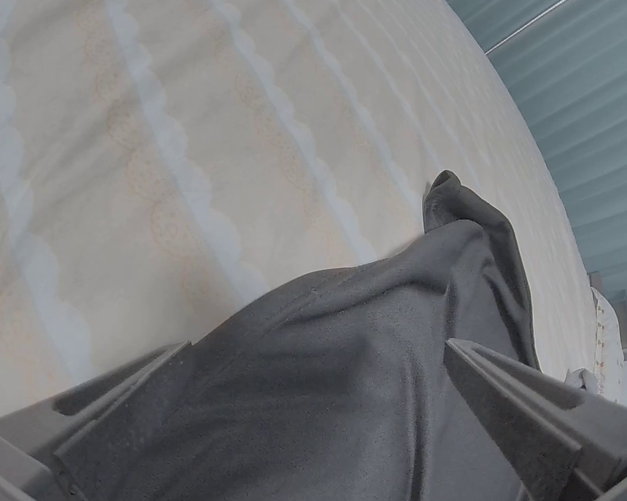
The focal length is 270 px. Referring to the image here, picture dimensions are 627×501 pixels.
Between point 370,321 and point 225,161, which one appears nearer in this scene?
point 225,161

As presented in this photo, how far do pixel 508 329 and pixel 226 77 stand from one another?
1.107 feet

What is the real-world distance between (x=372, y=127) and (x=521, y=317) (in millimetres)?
243

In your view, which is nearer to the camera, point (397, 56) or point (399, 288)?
point (399, 288)

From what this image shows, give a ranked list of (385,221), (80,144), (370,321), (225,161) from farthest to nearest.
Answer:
(385,221) → (370,321) → (225,161) → (80,144)

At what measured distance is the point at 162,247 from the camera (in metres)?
0.107

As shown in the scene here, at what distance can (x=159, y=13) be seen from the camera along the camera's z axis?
0.386 ft

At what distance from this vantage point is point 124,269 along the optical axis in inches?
3.80

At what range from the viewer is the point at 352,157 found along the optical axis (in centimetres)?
18.2

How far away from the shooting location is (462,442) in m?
0.178

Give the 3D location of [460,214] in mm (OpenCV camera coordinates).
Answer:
(131, -30, 223)

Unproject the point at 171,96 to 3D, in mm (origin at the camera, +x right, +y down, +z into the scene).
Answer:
(-75, -78, 118)

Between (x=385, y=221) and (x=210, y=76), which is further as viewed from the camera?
(x=385, y=221)

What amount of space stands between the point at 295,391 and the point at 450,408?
13.4 cm

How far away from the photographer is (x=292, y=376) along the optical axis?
12.0 cm

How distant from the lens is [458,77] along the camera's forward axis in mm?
395

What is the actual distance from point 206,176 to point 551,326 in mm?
553

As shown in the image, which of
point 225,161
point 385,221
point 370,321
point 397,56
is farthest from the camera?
point 397,56

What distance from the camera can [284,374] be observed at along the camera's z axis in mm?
118

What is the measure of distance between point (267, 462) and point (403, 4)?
645 mm

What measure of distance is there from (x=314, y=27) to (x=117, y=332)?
26.5 centimetres

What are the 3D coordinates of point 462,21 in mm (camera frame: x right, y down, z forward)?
(722, -1071, 919)

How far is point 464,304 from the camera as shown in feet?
0.682
